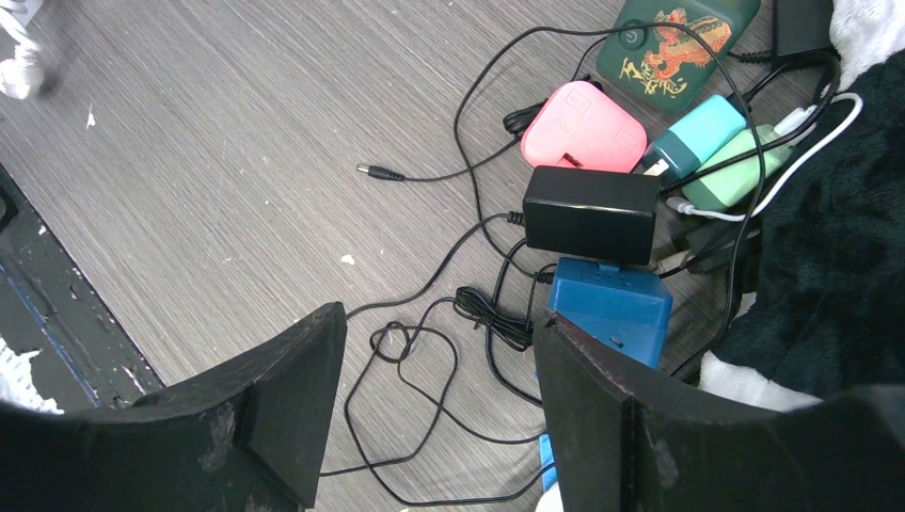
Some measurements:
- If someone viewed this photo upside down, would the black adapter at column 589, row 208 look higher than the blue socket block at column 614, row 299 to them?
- No.
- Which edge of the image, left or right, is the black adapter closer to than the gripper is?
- Right.
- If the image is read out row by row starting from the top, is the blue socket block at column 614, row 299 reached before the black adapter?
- No.
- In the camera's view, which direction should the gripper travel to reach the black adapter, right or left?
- Right.
